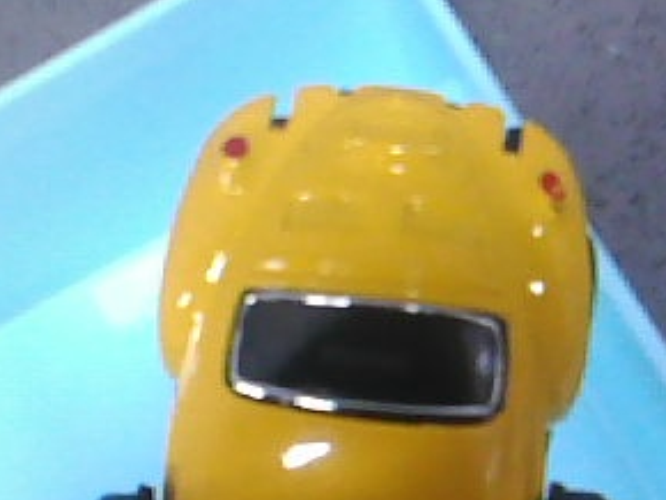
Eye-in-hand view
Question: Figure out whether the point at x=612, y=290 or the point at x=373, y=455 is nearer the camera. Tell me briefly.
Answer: Should be the point at x=373, y=455.

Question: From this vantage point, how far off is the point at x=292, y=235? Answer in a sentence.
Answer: I'd estimate 11.3 cm.

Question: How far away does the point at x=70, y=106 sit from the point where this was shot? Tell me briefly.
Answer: Looks like 28.6 cm.

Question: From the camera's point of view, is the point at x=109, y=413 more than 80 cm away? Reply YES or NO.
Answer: NO.

